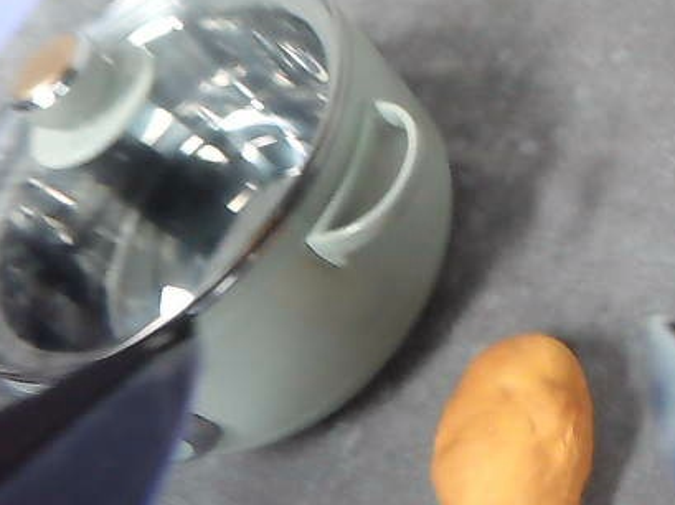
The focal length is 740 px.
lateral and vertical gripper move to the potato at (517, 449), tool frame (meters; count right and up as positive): 0.04, -0.13
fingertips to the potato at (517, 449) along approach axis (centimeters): 12
